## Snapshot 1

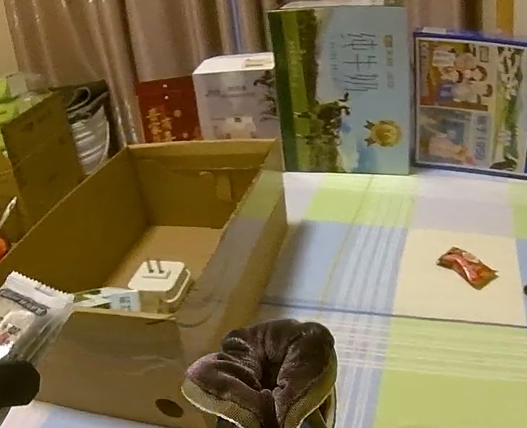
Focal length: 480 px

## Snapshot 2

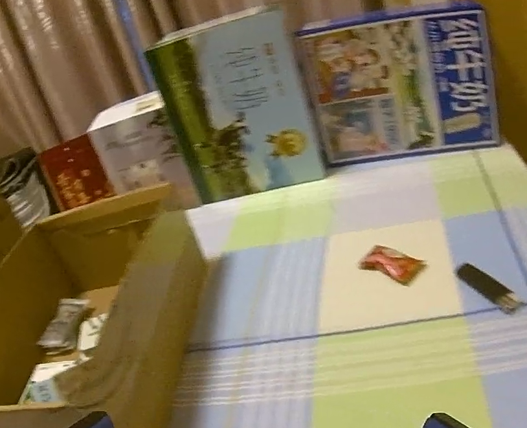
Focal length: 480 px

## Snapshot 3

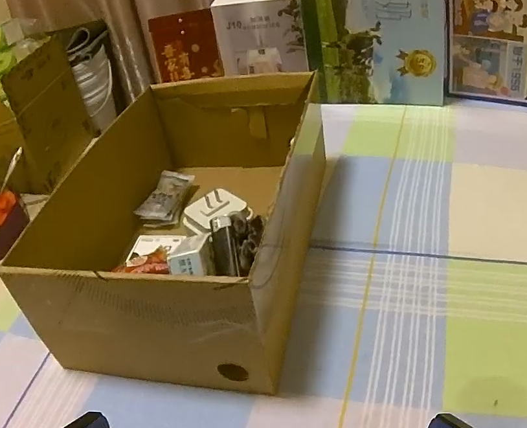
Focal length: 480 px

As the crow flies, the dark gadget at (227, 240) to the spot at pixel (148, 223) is 5.7 inches.
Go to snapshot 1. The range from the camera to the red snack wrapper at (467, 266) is 20.4 inches.
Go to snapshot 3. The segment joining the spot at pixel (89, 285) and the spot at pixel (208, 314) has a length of 3.5 inches.
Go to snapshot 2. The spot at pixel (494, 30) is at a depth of 27.8 inches.
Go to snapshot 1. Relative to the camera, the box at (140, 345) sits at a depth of 13.0 inches.
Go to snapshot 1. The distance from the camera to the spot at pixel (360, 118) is 28.8 inches.
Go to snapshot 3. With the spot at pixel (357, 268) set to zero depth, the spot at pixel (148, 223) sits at 3.9 inches.
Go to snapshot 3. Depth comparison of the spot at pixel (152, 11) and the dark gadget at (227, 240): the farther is the spot at pixel (152, 11).
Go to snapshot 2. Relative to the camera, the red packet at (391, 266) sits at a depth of 20.1 inches.
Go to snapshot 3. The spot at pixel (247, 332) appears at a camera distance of 12.5 inches.
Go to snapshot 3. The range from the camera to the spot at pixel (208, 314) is 12.3 inches.
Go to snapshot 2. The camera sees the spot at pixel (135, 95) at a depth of 66.2 inches.
